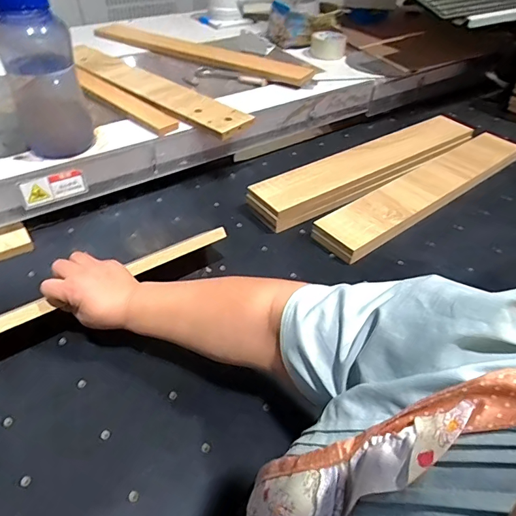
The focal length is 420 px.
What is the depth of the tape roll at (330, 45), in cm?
108.7
